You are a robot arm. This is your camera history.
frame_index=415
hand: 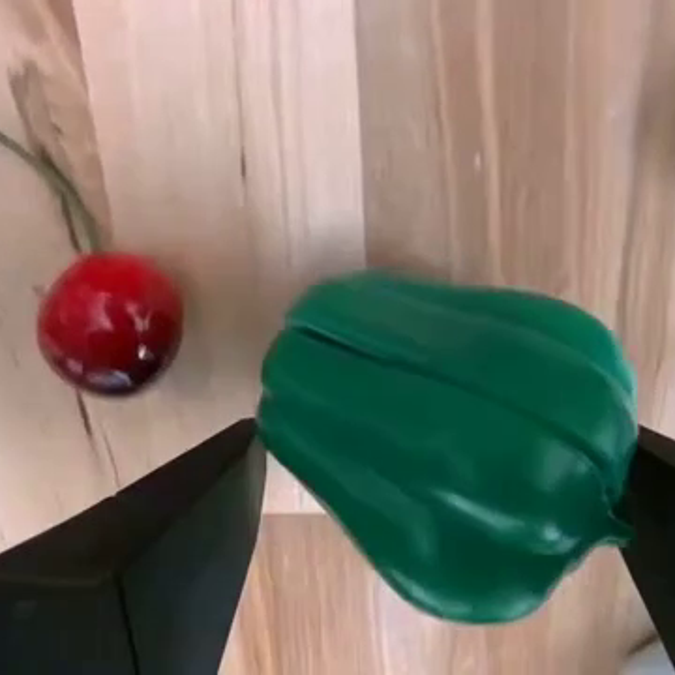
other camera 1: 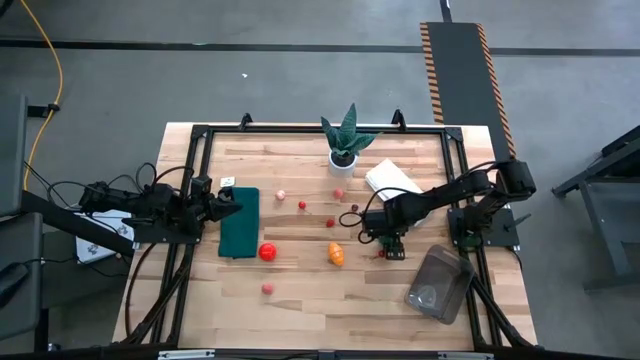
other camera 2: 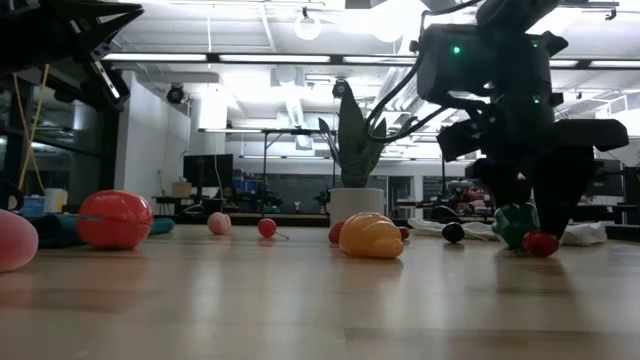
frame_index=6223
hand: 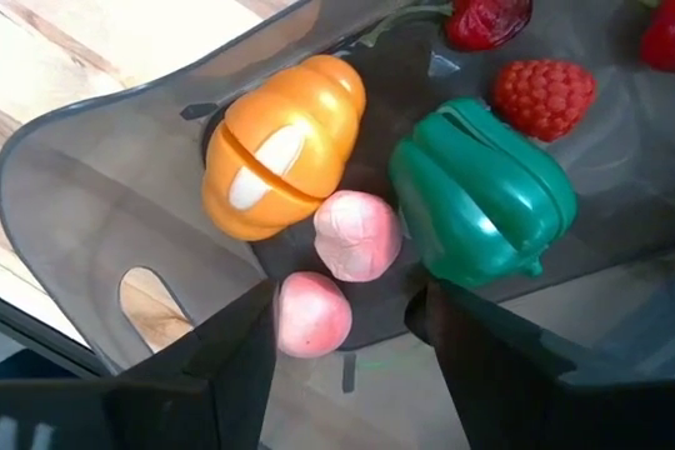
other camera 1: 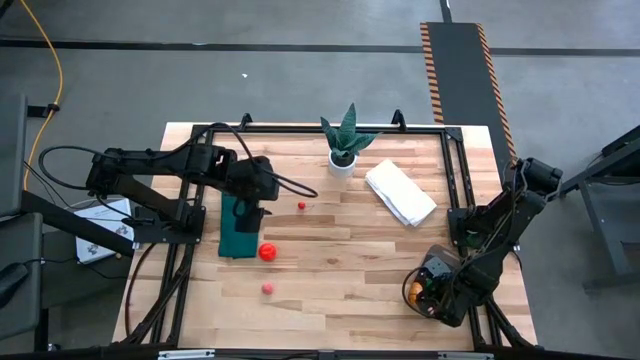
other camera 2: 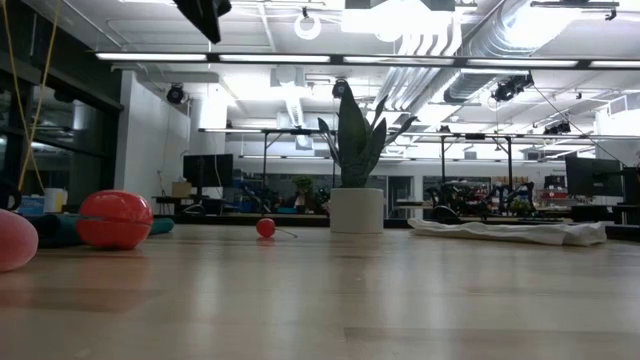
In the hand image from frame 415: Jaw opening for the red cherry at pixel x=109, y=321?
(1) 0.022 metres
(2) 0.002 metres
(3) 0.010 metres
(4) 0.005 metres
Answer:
(1) 0.022 metres
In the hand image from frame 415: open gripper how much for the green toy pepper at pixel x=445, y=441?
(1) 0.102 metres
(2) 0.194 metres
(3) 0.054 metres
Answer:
(3) 0.054 metres
